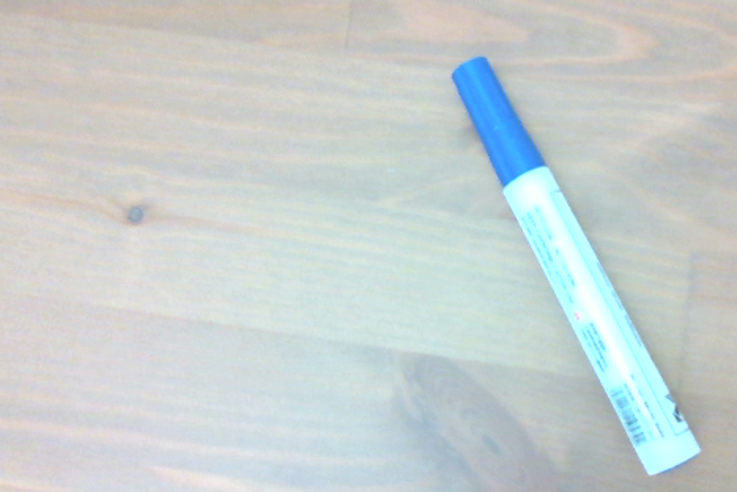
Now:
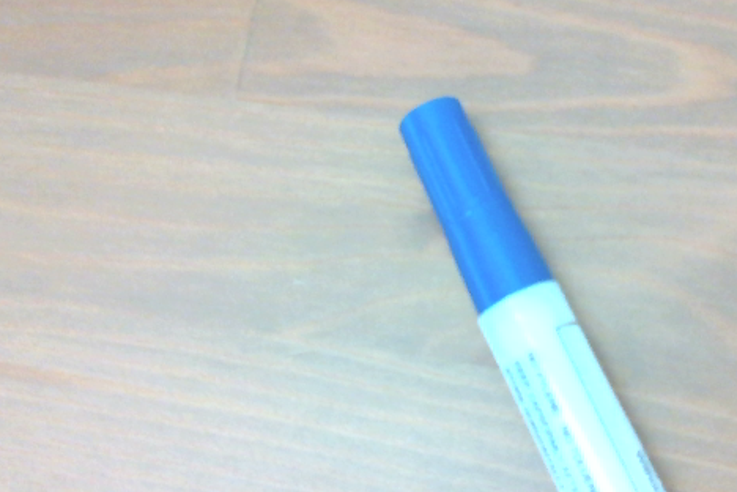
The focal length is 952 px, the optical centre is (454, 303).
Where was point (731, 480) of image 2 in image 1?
[646, 280]
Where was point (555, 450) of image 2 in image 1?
[551, 262]
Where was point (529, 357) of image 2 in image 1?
[535, 209]
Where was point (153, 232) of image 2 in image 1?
[298, 140]
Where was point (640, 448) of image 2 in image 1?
[597, 261]
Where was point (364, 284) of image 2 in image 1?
[431, 172]
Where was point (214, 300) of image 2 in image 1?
[339, 182]
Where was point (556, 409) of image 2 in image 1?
[551, 238]
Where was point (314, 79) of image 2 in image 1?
[394, 44]
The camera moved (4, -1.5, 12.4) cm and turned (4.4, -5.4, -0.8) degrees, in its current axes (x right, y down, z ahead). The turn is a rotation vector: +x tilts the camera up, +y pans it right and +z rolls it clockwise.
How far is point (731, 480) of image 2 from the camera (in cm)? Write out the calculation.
In image 1: (646, 280)
Lens distortion: small
Without the rotation = (646, 280) rotated by (-4.4, 5.4, 0.8) degrees = (742, 357)
Parallax in y = 357 - 480 = -123 px
Pixels from centre = 357 - 303 = 54 px
Depth = (focal length * move down - pixels from centre * move ahead) / parallax = (952 * (-1.5) - 54 * 12.4) / (-123) = (-1428 - 669.6) / (-123) = -2097.6 / (-123) = 17.1 cm
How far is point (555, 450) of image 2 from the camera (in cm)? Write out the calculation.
In image 1: (551, 262)
Lens distortion: small
Without the rotation = (551, 262) rotated by (-4.4, 5.4, 0.8) degrees = (643, 337)
Parallax in y = 337 - 450 = -113 px
Pixels from centre = 337 - 303 = 34 px
Depth = (focal length * move down - pixels from centre * move ahead) / parallax = (952 * (-1.5) - 34 * 12.4) / (-113) = (-1428 - 421.6) / (-113) = -1849.6 / (-113) = 16.4 cm
